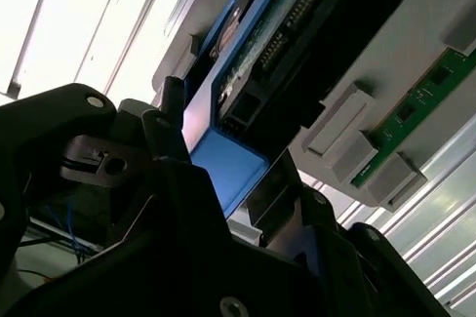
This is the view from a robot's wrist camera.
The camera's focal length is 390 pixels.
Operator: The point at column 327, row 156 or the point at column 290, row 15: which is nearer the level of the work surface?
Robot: the point at column 327, row 156
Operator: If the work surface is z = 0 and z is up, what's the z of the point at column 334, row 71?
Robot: 0.156 m
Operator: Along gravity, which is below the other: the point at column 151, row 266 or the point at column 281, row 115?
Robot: the point at column 281, row 115
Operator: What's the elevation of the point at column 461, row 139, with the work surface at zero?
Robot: 0.000 m
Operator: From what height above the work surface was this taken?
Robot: 0.258 m
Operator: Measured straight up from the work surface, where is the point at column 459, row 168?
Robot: 0.000 m
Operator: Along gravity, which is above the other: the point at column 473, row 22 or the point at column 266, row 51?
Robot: the point at column 266, row 51
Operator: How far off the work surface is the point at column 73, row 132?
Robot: 0.173 m
